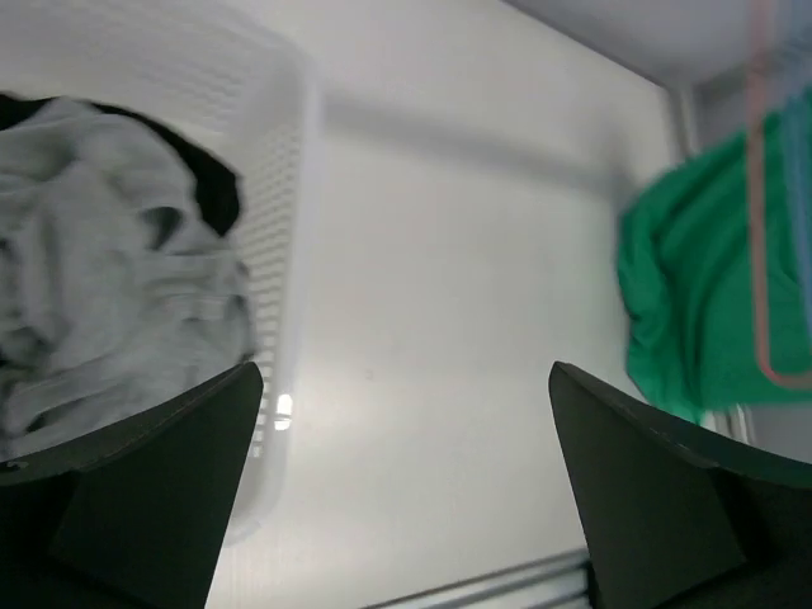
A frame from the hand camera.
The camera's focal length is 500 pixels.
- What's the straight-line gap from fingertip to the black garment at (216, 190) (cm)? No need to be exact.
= 23
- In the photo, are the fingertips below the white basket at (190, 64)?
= yes
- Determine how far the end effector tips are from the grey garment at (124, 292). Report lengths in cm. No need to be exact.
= 16
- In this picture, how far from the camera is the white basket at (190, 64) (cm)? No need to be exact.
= 37
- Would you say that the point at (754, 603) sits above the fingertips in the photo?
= no
